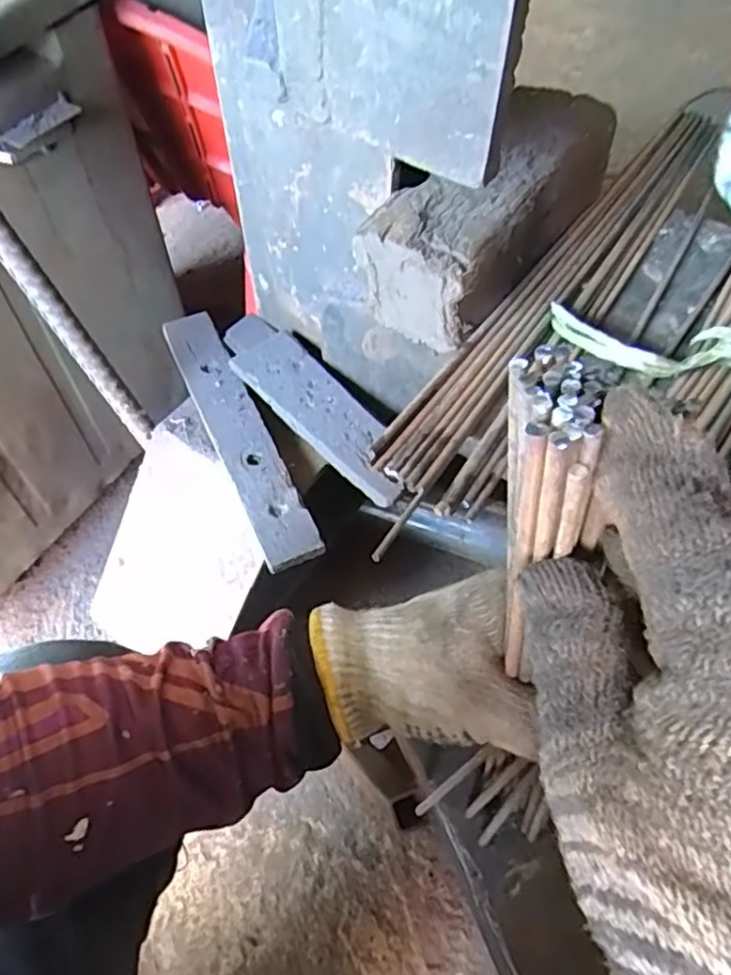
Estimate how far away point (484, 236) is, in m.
0.462
